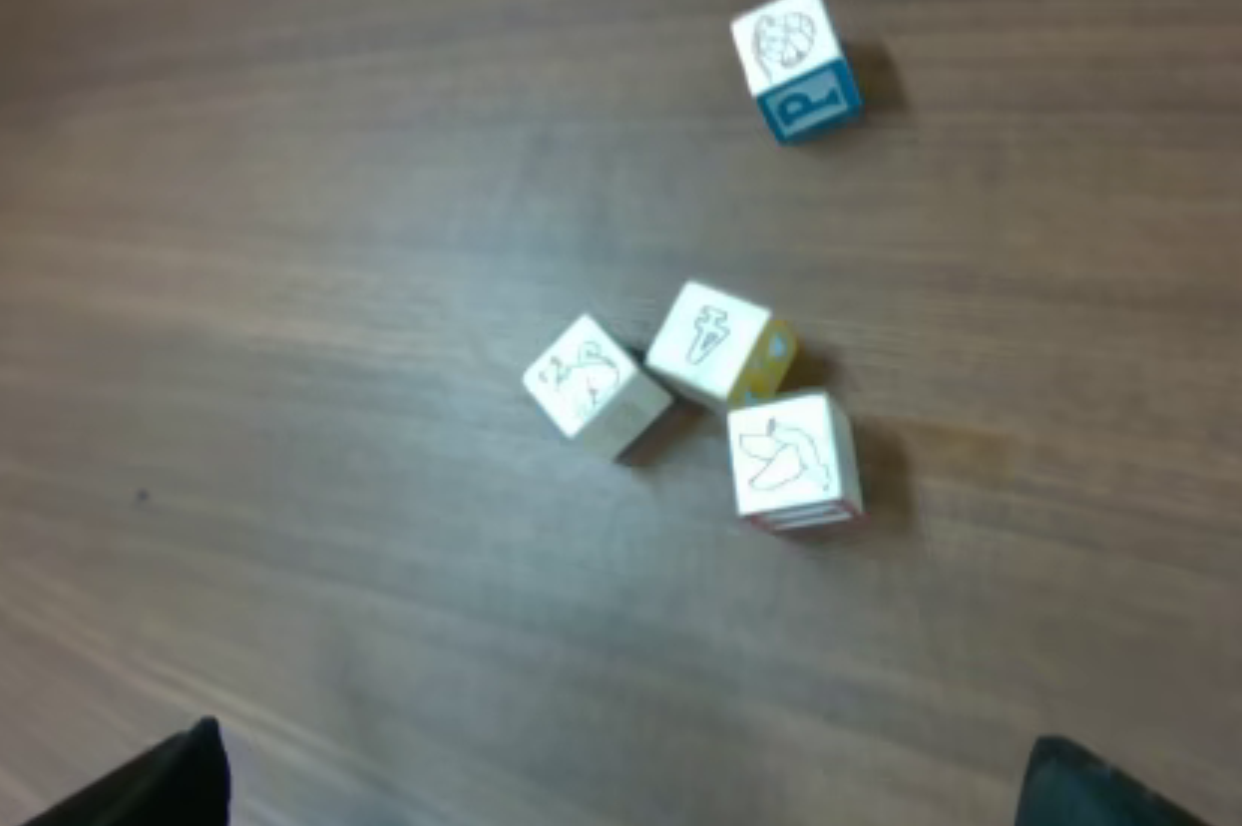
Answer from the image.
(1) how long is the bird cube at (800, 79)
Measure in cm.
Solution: 4.3cm
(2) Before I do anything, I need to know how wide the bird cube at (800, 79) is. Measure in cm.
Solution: 2.9cm
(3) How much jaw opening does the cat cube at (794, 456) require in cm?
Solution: 3.4cm
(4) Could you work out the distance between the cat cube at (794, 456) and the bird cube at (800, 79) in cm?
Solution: 11.9cm
